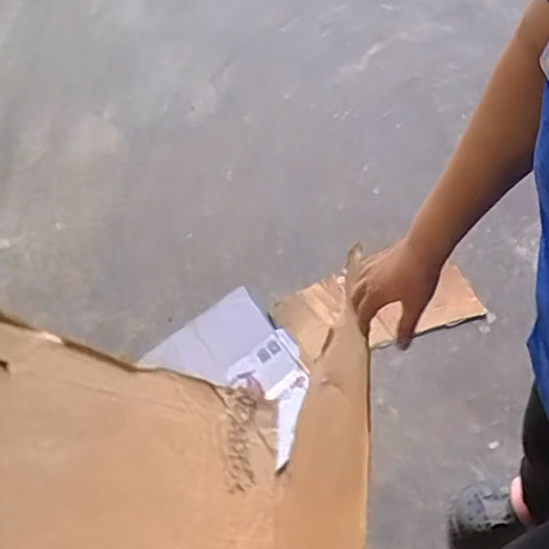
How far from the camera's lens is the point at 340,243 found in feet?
5.072

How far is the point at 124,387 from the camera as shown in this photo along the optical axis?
112.2cm

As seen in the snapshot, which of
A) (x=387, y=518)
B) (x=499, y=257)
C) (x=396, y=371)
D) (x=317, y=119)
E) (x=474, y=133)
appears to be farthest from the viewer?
(x=317, y=119)

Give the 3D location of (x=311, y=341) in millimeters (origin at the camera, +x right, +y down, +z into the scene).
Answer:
(84, 146, 1392)

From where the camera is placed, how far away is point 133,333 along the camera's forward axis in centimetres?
146.4

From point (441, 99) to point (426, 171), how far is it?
0.927 ft

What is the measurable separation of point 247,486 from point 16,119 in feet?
3.971

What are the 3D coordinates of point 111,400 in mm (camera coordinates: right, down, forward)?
(-269, 208, 1098)

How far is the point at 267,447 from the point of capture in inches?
49.08

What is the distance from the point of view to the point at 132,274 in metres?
1.504

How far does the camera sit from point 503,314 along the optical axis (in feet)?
4.628

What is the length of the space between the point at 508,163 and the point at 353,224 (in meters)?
1.025

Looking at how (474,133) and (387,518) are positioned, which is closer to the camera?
(474,133)

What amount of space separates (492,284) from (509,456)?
15.58 inches

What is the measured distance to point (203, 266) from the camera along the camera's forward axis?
4.914 feet

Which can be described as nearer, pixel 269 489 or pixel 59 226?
pixel 269 489

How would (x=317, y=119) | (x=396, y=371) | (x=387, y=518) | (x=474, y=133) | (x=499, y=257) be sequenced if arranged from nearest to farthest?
(x=474, y=133)
(x=387, y=518)
(x=396, y=371)
(x=499, y=257)
(x=317, y=119)

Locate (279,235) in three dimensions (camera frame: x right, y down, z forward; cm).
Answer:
(1.5, -9.7, 152.6)

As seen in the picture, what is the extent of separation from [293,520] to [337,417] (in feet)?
1.533

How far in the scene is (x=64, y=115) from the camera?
5.825ft

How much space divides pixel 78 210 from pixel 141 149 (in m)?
0.239

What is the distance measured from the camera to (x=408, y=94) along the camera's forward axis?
175.8 centimetres

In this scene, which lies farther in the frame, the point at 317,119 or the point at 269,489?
the point at 317,119
